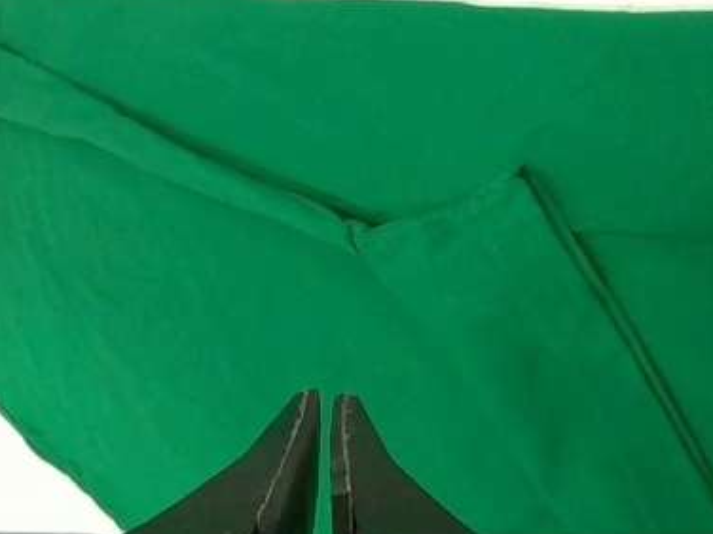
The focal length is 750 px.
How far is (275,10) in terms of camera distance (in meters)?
0.36

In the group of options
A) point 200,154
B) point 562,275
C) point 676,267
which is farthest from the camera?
point 200,154

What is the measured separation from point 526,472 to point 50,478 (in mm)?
372

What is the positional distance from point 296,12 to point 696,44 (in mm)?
182

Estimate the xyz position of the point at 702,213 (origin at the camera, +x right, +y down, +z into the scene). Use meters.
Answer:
(0.104, -0.016, 0.225)

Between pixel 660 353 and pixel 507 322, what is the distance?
2.13 inches

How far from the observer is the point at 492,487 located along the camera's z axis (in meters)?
0.27

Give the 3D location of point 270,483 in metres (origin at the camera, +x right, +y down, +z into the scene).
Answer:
(-0.011, 0.028, 0.094)

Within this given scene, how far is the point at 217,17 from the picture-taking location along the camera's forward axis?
1.255ft

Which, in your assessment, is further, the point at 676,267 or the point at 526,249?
the point at 526,249

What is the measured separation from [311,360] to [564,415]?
12.6 centimetres

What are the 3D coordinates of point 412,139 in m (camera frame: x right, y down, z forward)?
(0.022, -0.050, 0.300)

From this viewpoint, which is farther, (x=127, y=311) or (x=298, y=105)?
(x=127, y=311)

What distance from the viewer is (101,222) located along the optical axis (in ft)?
1.49

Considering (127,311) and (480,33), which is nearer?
(480,33)

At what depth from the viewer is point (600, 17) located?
0.25 meters

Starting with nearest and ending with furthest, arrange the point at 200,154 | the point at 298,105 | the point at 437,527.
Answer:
the point at 437,527 → the point at 298,105 → the point at 200,154

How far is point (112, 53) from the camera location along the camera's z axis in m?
0.44

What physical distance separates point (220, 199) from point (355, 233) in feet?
0.36

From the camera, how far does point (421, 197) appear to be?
11.65 inches

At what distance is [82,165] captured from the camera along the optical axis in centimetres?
46.8

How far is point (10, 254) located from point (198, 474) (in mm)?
247

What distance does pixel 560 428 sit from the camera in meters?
0.25
